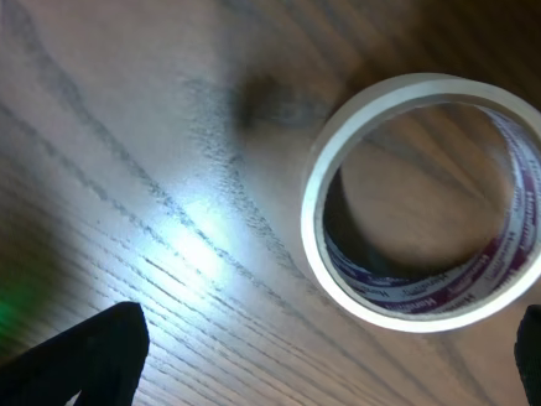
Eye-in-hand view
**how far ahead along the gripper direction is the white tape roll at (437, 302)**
4.5 centimetres.

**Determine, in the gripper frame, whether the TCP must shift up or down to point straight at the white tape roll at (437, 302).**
Down.

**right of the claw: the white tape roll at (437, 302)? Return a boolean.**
True

